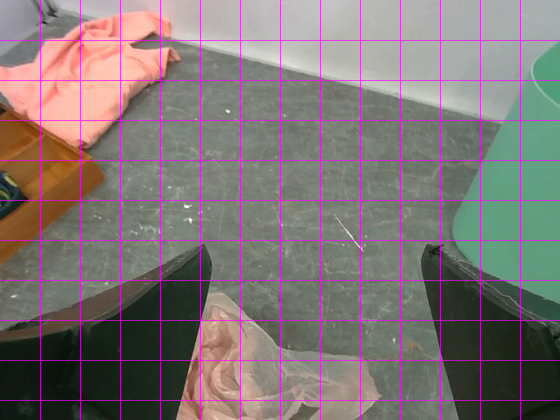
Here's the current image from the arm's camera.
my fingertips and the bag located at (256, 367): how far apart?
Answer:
23.1 cm
